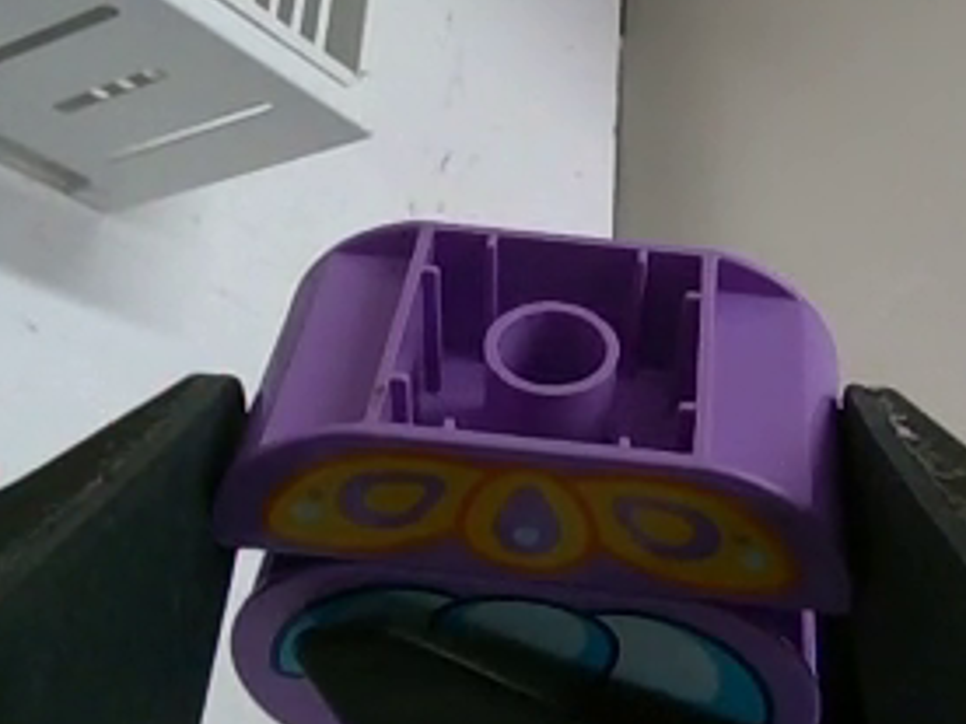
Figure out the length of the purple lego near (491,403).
about 5.5 cm
